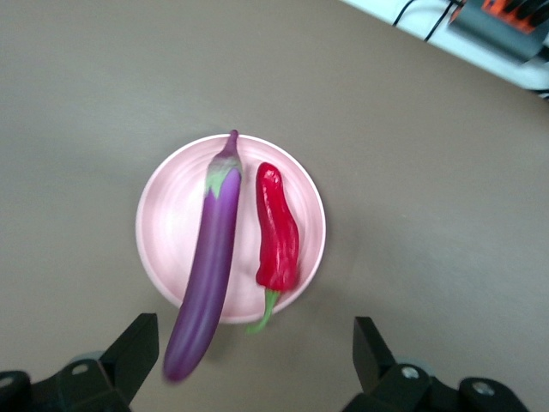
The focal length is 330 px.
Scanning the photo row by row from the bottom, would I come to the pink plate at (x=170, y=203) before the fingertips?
no
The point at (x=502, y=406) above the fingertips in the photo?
no
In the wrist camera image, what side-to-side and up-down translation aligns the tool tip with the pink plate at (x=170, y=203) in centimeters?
left: 10.7 centimeters and up: 5.1 centimeters
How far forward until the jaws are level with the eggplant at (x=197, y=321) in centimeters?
around 14.0 centimeters
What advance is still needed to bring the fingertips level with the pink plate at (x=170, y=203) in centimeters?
around 20.4 centimeters
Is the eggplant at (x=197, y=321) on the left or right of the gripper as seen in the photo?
left
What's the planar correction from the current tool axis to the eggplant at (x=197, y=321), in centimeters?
left: 6.4 centimeters and down: 5.4 centimeters
